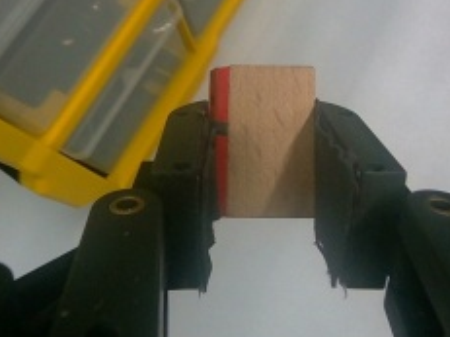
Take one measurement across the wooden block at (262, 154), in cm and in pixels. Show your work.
Physical size ≈ 3.1 cm
Edges: (262, 67), (262, 217)
Size in pixels = 217 - 67 = 150 px
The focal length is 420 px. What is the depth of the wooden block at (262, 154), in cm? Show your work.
Distance = focal length * physical size / size in pixels = 420 * 3.1 / 150 = 8.7 cm
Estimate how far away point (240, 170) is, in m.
0.087
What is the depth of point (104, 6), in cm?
21.9
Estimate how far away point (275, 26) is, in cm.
36.4
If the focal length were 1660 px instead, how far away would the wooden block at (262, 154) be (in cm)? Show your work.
Distance = focal length * physical size / size in pixels = 1660 * 3.1 / 150 = 34.3 cm
